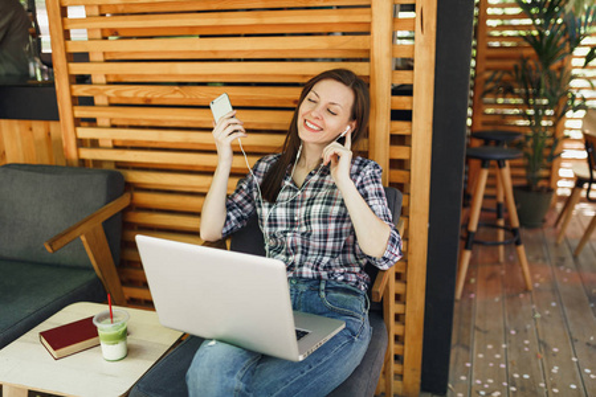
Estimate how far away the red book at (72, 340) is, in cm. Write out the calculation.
Opposite edges: (42, 345), (96, 328)
Actual span ~ 17.0 cm
Apparent span = sqrt((96 - 42)**2 + (345 - 328)**2) = 57 px
Focal length ~ 570 px
Depth = focal length * actual span / apparent span = 570 * 17.0 / 57 = 170.0 cm
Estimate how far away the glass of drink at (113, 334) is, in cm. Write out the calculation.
Opposite edges: (114, 308), (113, 361)
Actual span ~ 15.2 cm
Apparent span = sqrt((114 - 113)**2 + (361 - 308)**2) = 53 px
Depth = focal length * actual span / apparent span = 570 * 15.2 / 53 = 163.5 cm
